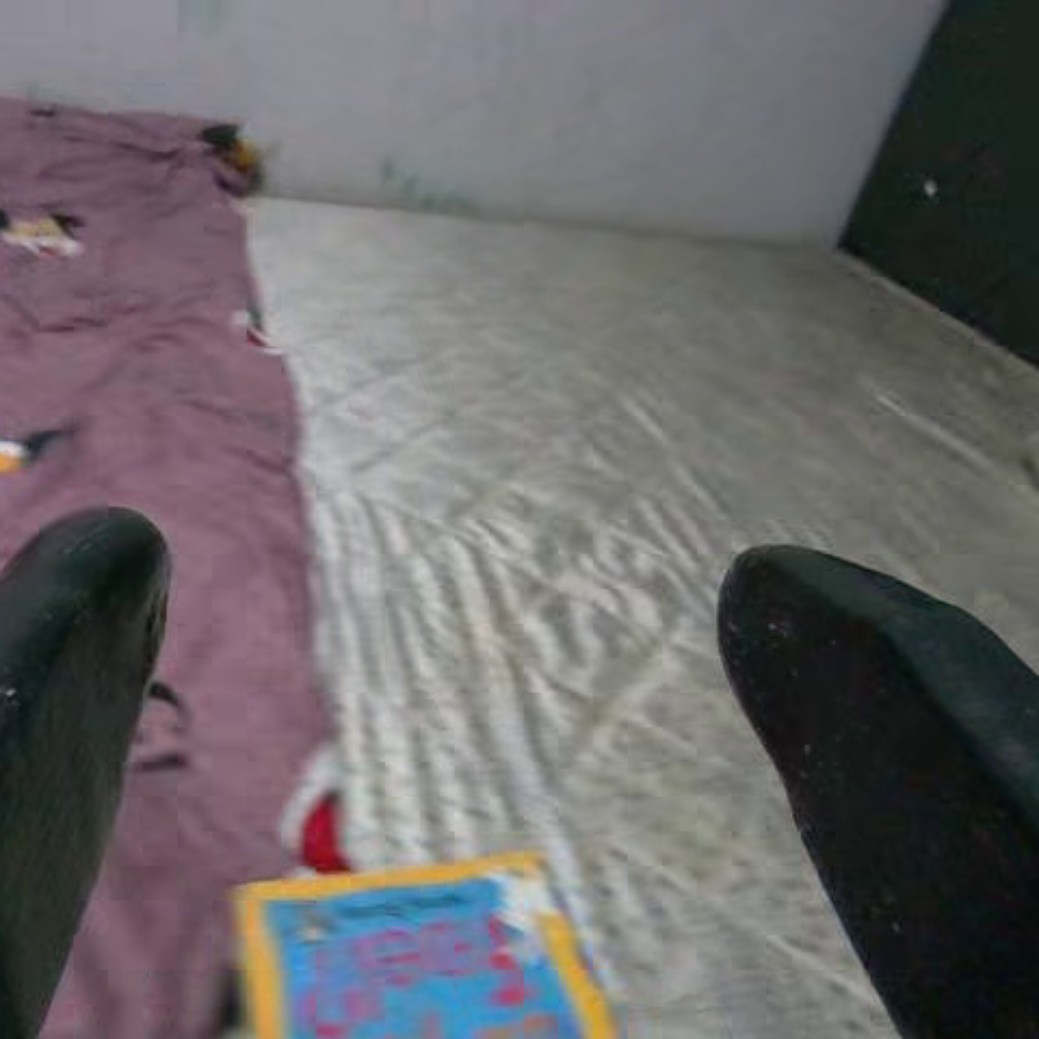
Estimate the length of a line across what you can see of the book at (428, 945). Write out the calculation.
Physical span ≈ 15.8 cm
Opposite edges: (241, 945), (579, 945)
Apparent span = 579 - 241 = 338 px
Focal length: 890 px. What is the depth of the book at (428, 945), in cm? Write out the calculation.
Depth = focal length * physical span / apparent span = 890 * 15.8 / 338 = 41.6 cm
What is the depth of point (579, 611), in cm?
63.7
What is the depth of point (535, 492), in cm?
75.9
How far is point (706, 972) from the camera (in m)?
0.426
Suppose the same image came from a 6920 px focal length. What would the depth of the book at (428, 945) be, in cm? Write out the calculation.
Depth = focal length * physical span / apparent span = 6920 * 15.8 / 338 = 323.5 cm
